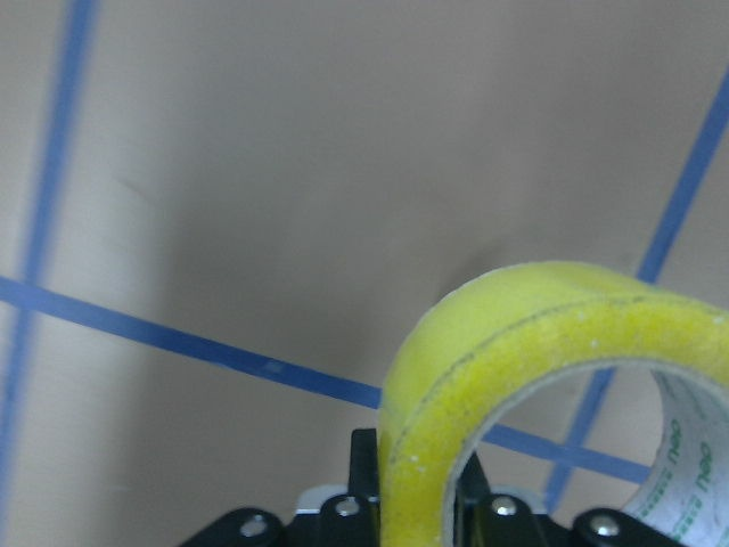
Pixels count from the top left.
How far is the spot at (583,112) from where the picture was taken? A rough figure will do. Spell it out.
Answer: Two hundred thirty-five millimetres
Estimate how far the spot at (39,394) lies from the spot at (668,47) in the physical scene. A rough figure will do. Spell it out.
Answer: Three hundred thirty-five millimetres
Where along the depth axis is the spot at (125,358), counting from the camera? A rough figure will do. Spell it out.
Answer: Two hundred fifty-five millimetres
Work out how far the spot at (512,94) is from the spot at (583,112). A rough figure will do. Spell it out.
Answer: Thirty-four millimetres
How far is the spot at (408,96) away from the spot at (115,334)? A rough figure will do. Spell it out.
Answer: One hundred seventy-five millimetres
